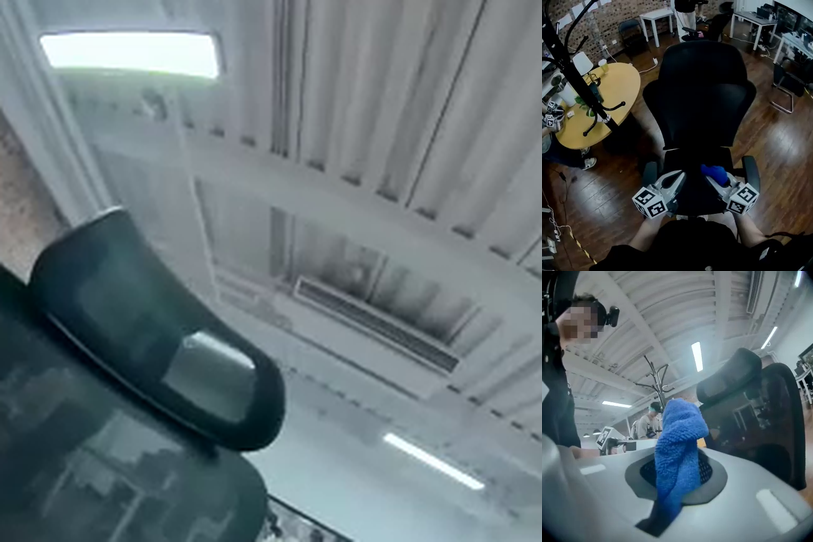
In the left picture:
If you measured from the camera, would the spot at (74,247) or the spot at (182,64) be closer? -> The spot at (74,247).
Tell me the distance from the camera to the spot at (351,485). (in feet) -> ~12.0 feet.
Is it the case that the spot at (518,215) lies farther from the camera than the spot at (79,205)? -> No.
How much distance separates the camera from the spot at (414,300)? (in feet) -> ~9.2 feet.
